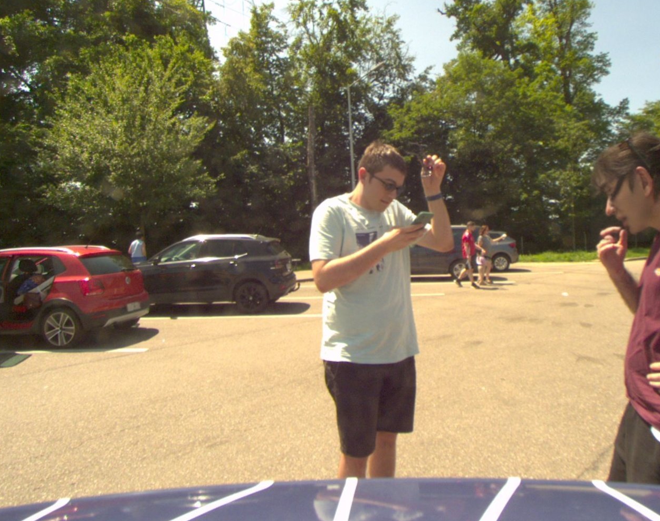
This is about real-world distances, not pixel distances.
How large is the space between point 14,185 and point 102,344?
55.3 ft

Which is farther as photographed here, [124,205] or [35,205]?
[35,205]

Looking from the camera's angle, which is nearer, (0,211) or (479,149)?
(0,211)

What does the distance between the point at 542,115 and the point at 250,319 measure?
2567 centimetres

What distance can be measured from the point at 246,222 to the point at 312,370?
71.5ft

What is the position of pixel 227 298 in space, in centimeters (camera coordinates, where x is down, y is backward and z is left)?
(73, -965, 201)

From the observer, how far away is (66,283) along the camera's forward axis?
715 centimetres

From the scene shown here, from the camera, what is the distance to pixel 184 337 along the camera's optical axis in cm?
837

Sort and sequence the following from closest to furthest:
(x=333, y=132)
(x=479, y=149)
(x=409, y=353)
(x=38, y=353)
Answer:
1. (x=409, y=353)
2. (x=38, y=353)
3. (x=479, y=149)
4. (x=333, y=132)

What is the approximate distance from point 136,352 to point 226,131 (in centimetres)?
1837

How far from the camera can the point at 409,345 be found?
2.09 metres

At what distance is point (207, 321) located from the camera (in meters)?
9.87

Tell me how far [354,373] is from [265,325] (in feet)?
24.6

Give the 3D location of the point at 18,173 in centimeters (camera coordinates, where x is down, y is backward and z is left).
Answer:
(-389, -2171, 1369)

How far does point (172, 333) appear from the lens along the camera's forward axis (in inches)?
347

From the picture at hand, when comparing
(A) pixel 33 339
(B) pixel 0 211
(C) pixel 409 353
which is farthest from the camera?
(B) pixel 0 211

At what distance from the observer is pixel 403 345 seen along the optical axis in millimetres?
2159

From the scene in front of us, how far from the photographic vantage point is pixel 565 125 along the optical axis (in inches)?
927

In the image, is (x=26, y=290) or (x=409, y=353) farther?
(x=26, y=290)

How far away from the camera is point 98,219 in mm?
17136

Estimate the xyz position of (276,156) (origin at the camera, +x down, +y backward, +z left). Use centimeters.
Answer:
(-548, -2517, 278)

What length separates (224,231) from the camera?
23325 mm

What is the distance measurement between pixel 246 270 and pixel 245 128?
16691mm
